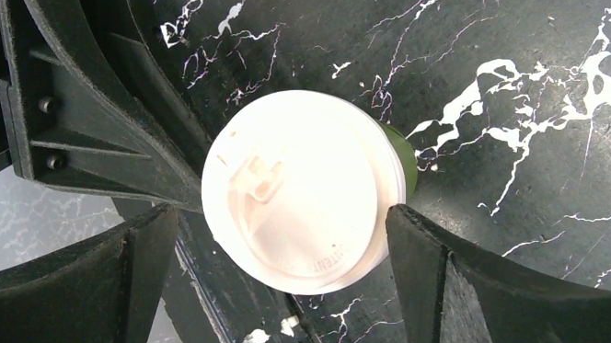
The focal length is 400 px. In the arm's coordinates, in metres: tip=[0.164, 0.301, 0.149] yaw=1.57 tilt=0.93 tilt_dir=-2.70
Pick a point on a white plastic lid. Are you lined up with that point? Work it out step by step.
White plastic lid: pixel (303, 177)
Where the gripper would land if lowered straight down: (299, 204)
Offset right in the picture ≈ 0.002 m
Offset up in the picture ≈ 0.011 m
Picture right, in the arm's axes = (cos(yaw), sin(yaw)) = (cos(1.57), sin(1.57)) = (0.001, 1.000)
Picture up, in the arm's axes = (-sin(yaw), cos(yaw)) = (-1.000, 0.001)
Move = offset right * picture right + offset up * picture up = 0.002 * (0.001, 1.000) + 0.011 * (-1.000, 0.001) = (-0.011, 0.002) m
Goal = tip + move = (0.164, 0.301) + (-0.011, 0.002) = (0.153, 0.303) m
Length of the move = sqrt((-0.011)^2 + 0.002^2) = 0.011 m
Lined up (within 0.02 m)? 0.011 < 0.02, so yes
